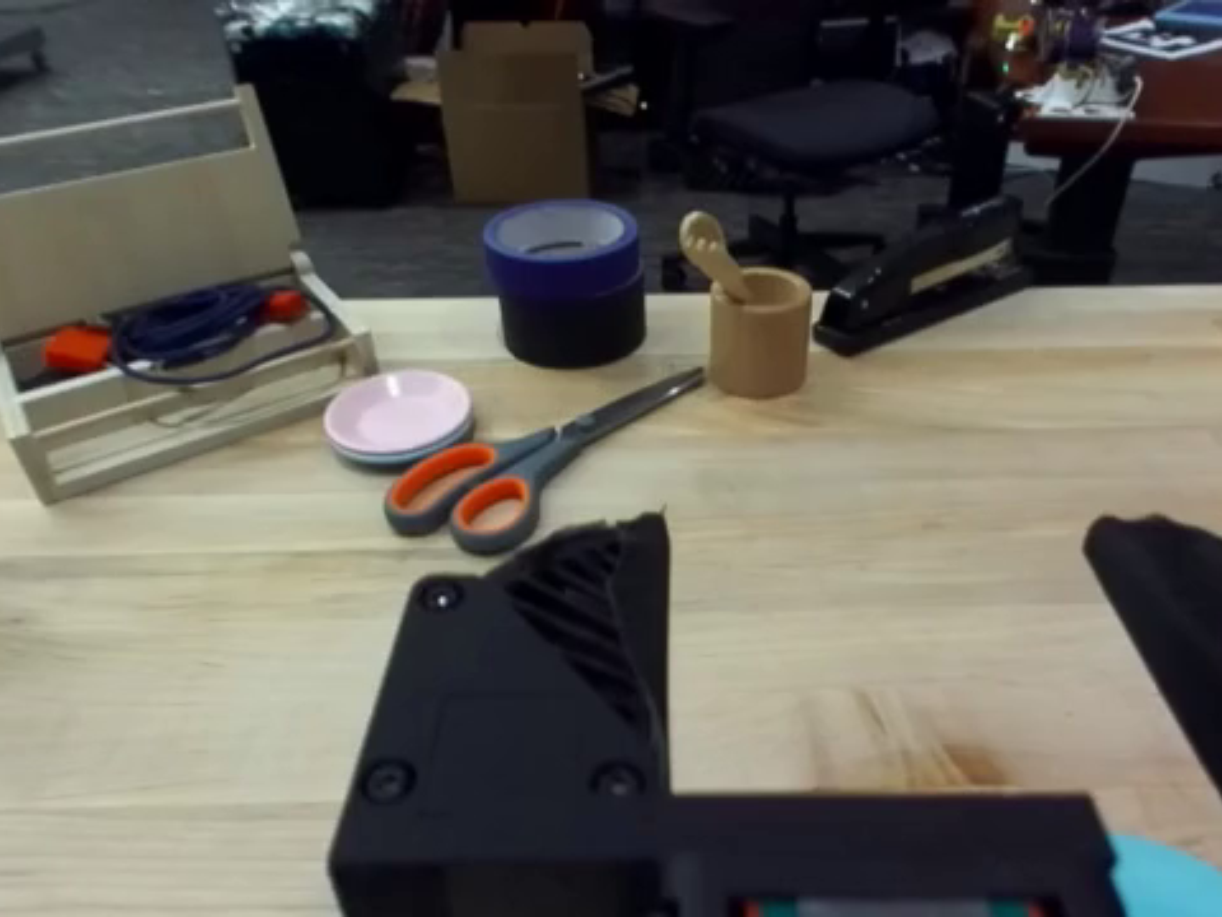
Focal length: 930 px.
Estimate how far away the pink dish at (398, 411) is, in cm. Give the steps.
True size ≈ 7.9 cm
Edges: (327, 411), (469, 411)
Size in pixels = 469 - 327 = 142 px
Depth = focal length * true size / size in pixels = 930 * 7.9 / 142 = 51.7 cm
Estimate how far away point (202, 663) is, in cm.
39.0
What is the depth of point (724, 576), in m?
0.43
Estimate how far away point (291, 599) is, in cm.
42.0
